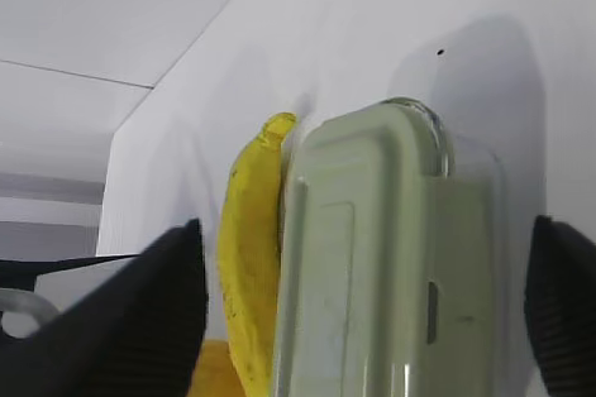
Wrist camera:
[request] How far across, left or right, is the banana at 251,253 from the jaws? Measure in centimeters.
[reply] That's 7 cm to the left.
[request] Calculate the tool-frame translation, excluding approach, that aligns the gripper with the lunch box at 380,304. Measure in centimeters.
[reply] It's 1 cm to the right and 6 cm down in the gripper's frame.
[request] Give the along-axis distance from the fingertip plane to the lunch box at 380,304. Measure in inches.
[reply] Looks like 2 in.
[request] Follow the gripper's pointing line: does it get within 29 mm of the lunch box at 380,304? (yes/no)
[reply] no
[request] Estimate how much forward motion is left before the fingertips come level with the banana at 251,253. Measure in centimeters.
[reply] Looks like 22 cm.
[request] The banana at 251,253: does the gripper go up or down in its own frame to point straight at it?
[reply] For pointing at the banana at 251,253, the required vertical shift in the gripper's own frame is down.
